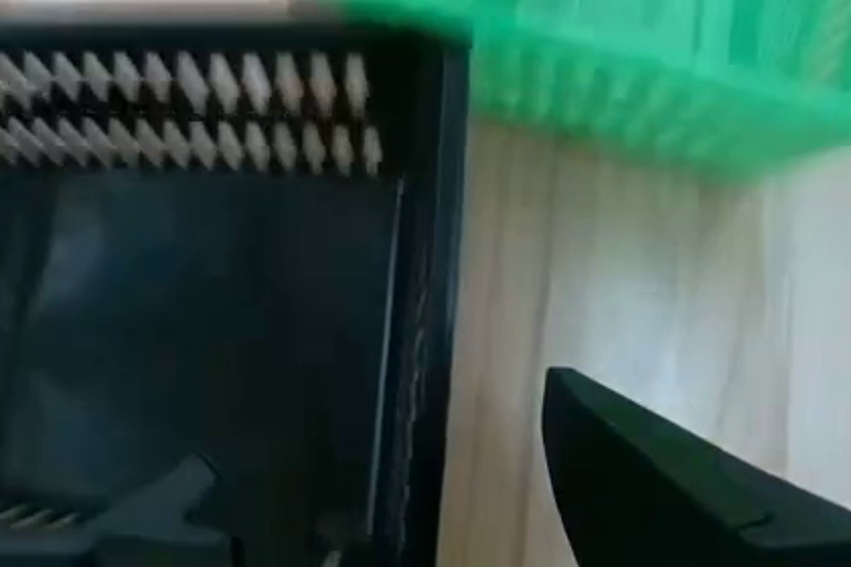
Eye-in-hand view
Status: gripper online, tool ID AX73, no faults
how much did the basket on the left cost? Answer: Can't tell the price from a photo.
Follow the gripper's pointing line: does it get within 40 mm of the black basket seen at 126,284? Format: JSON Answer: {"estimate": false}
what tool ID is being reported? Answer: The reported tool ID is AX73.
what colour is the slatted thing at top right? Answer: Bright green
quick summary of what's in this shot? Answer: A blurry close view of a black slatted basket on a light wood-look surface, with part of a green basket at top right and dark gripper fingers at the bottom.
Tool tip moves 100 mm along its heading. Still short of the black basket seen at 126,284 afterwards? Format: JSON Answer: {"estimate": false}
